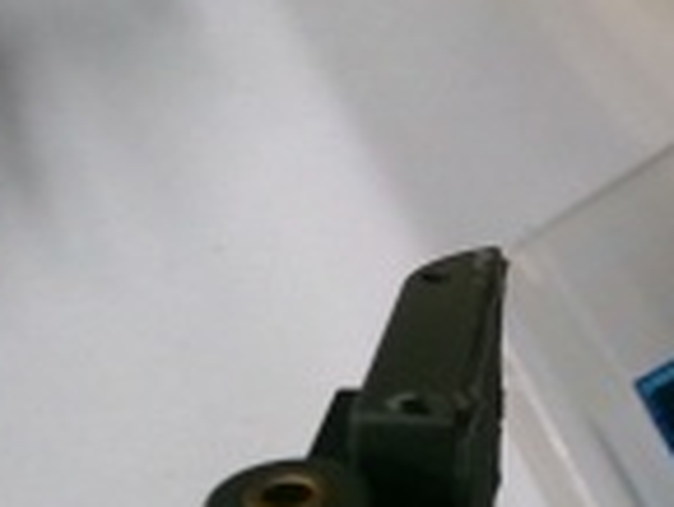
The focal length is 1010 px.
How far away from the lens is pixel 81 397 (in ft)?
1.12

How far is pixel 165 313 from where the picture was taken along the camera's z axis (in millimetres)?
341

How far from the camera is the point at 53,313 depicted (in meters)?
0.36

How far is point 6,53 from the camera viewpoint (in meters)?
0.45

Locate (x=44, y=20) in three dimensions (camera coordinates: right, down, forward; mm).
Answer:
(-117, -96, 449)

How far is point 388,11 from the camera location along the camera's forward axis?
362 mm

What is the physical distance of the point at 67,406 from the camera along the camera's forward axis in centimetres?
34.1

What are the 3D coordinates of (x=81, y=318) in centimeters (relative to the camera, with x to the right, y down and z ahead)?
(-8.1, 2.2, 35.7)

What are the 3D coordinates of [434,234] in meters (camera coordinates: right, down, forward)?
(0.030, -0.006, 0.307)

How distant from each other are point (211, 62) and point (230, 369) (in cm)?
12.9

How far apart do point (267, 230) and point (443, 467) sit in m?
0.27

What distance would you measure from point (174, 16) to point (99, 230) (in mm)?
95

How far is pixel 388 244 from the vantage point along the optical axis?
1.030ft

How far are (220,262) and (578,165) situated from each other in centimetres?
12.0

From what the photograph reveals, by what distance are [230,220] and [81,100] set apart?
0.10m

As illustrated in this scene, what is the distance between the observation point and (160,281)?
0.35 meters

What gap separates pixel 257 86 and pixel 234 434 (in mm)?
131

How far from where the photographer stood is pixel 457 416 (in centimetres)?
7.3
